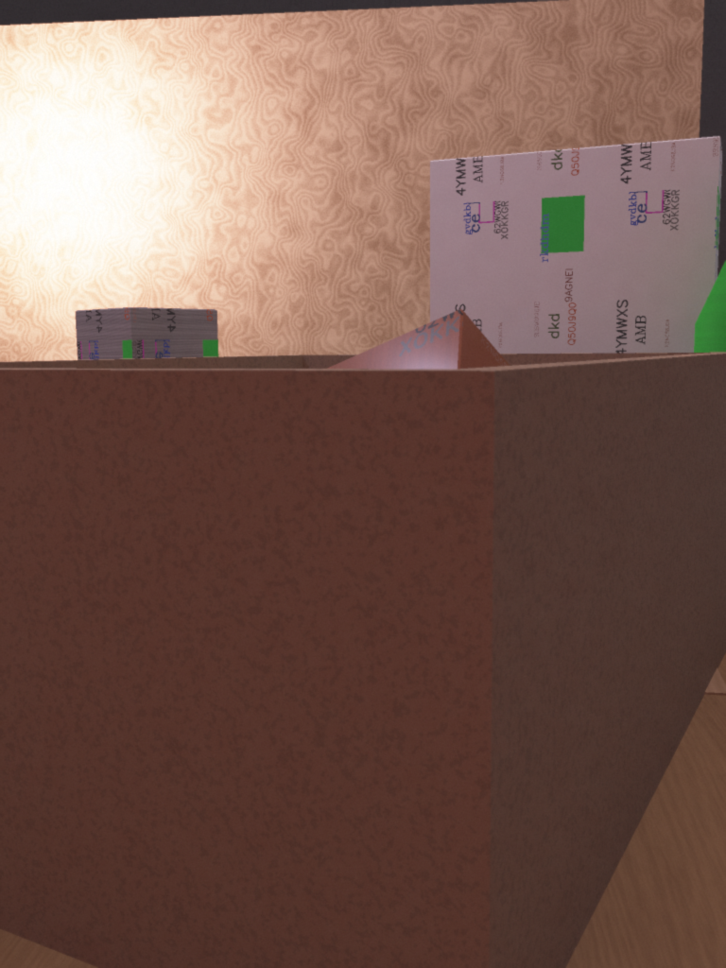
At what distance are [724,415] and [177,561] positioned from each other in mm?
342

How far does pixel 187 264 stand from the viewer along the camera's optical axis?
1.118 meters

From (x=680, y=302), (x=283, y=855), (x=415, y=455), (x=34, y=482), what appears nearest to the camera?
(x=415, y=455)

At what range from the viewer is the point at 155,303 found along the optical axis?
3.700 ft

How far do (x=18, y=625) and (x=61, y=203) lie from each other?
96.2 cm

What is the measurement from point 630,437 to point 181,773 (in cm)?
17.0

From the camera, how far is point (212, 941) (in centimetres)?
25.1

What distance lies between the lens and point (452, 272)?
0.695 meters

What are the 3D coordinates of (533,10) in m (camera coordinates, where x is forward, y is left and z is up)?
(1.042, -0.186, 0.516)

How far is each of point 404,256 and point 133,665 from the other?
0.902 m

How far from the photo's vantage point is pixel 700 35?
102.9cm

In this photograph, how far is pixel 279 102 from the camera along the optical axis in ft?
3.549

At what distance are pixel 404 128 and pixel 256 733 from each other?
95.8 centimetres

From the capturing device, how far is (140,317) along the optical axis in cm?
62.5

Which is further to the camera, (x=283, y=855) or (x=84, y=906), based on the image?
(x=84, y=906)

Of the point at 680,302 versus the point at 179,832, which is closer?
the point at 179,832

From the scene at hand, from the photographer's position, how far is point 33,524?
0.862 feet

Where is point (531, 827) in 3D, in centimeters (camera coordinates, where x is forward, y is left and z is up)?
(23.5, -4.1, -8.4)

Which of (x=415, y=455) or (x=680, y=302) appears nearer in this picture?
(x=415, y=455)

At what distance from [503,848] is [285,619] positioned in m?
0.072

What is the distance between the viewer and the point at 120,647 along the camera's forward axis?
0.831ft

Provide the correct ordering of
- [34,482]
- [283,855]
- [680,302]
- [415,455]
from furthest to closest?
[680,302] → [34,482] → [283,855] → [415,455]

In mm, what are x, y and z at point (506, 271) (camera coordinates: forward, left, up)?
(680, -102, 151)
